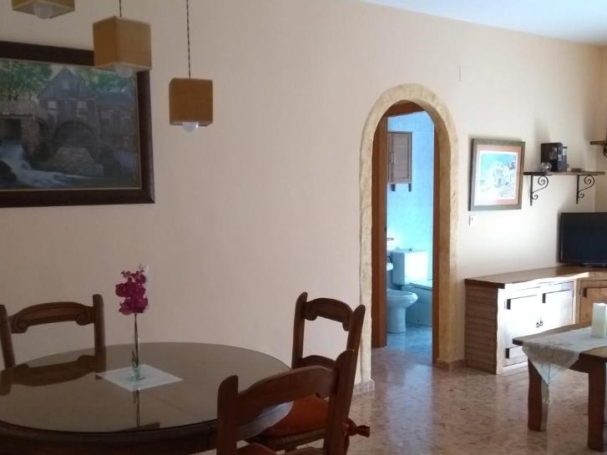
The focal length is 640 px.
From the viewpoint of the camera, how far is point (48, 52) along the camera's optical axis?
309cm

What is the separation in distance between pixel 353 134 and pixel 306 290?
109 cm

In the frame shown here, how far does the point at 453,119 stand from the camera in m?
4.94

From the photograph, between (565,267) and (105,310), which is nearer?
(105,310)

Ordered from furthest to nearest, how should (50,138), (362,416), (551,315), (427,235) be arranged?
(427,235) > (551,315) > (362,416) > (50,138)

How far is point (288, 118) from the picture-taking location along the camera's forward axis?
401cm

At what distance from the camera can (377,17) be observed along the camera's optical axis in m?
4.45

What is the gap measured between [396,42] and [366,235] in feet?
4.48

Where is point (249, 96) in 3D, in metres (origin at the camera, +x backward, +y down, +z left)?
(-3.82, -0.77, 0.32)

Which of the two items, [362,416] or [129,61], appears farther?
[362,416]

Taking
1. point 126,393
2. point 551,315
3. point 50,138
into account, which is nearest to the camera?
point 126,393

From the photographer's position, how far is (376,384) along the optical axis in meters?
4.68

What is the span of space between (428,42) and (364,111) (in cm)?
83

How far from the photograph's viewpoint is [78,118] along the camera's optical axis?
10.4 feet

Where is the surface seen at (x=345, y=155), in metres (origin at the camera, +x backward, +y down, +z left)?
(-4.31, -0.48, -0.28)

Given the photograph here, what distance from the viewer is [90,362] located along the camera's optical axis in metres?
2.48

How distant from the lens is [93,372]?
2.34m

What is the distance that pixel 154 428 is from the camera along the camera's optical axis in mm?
1786

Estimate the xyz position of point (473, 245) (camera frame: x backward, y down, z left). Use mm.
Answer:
(-5156, 149, -1351)

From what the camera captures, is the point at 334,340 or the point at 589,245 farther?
the point at 589,245

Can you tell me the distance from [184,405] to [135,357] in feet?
1.36

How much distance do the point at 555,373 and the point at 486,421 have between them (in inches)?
22.4

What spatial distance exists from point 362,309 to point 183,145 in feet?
5.07
